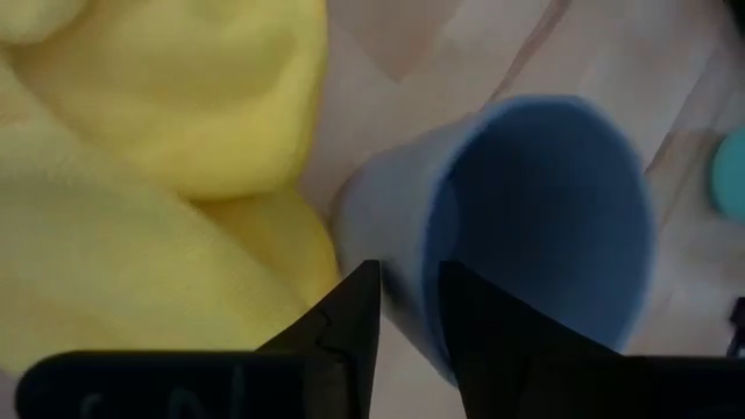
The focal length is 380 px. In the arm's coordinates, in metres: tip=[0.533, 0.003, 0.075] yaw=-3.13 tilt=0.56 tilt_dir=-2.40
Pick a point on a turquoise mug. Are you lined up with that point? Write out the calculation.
Turquoise mug: at (508, 196)
Where the gripper would land: (337, 258)
Gap right in the picture ≈ 0.058 m
Gap up in the picture ≈ 0.026 m
Picture right, in the arm's axes = (cos(yaw), sin(yaw)) = (cos(-3.13), sin(-3.13)) = (-1.000, -0.012)
Picture up, in the arm's axes = (-sin(yaw), cos(yaw)) = (0.012, -1.000)
Move = gap right · picture right + gap up · picture up = 0.058 · (-1.000, -0.012) + 0.026 · (0.012, -1.000) = (-0.058, -0.027) m
New position = tip + move = (0.533, 0.003) + (-0.058, -0.027) = (0.475, -0.024) m
Distance to move = √((-0.058)² + (-0.027)²) = 0.064 m
Lined up (within 0.02 m)? 0.064 ≥ 0.02, so no
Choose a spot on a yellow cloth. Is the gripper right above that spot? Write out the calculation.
Yellow cloth: at (130, 275)
Where the gripper would land: (337, 258)
Gap right in the picture ≈ -0.075 m
Gap up in the picture ≈ 0.000 m
Picture right, in the arm's axes = (cos(yaw), sin(yaw)) = (cos(-3.13), sin(-3.13)) = (-1.000, -0.012)
Picture up, in the arm's axes = (-sin(yaw), cos(yaw)) = (0.012, -1.000)
Move = gap right · picture right + gap up · picture up = -0.075 · (-1.000, -0.012) + 0.000 · (0.012, -1.000) = (0.075, 0.001) m
New position = tip + move = (0.533, 0.003) + (0.075, 0.001) = (0.608, 0.004) m
Distance to move = √(0.075² + 0.001²) = 0.075 m
Lined up (within 0.02 m)? 0.075 ≥ 0.02, so no
